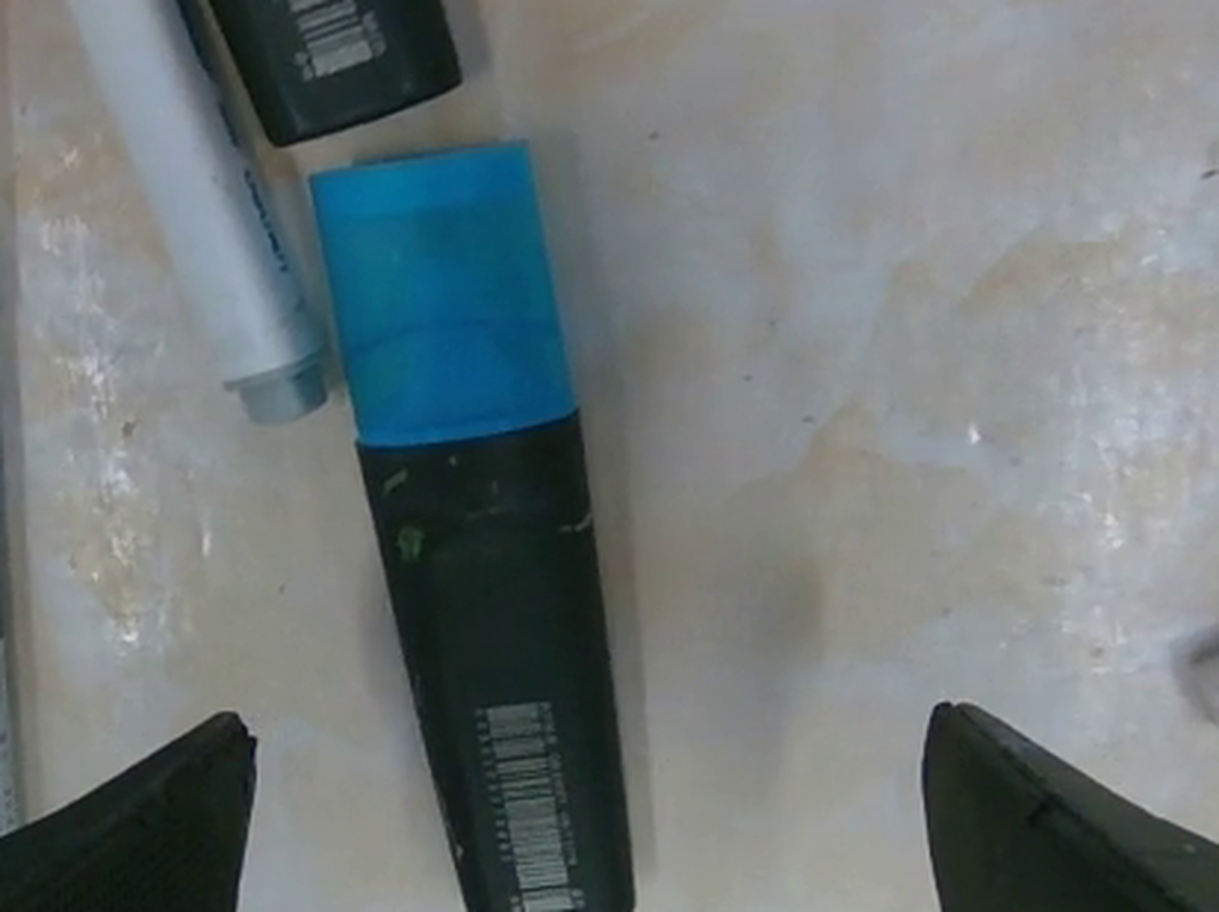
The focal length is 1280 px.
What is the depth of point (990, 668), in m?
0.177
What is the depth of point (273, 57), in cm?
14.1
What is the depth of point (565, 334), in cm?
16.2
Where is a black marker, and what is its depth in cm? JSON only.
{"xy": [423, 219], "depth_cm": 14.4}
